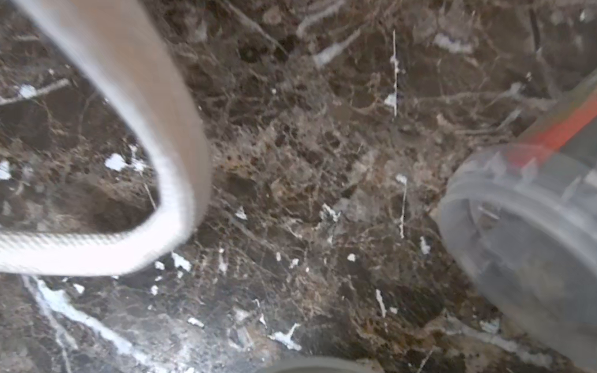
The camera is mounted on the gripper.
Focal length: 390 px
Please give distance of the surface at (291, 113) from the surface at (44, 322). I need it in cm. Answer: 14.8 cm
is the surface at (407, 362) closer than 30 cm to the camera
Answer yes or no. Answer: yes
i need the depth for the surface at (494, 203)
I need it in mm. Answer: 103 mm
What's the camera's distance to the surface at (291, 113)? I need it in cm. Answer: 17.6 cm
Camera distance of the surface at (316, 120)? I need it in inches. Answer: 6.8 in
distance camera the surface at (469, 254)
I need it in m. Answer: 0.127 m
